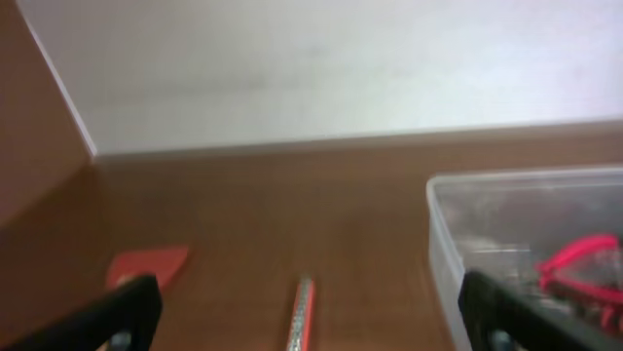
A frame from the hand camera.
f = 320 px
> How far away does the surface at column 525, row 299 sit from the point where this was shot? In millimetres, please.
around 71 millimetres
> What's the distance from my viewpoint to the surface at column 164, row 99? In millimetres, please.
around 618 millimetres
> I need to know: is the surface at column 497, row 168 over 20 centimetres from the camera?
yes
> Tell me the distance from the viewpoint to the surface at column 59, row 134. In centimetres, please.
around 61.2 centimetres
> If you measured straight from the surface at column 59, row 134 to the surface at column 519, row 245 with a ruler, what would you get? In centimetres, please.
around 78.6 centimetres
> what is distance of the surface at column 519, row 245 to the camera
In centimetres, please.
around 34.3 centimetres
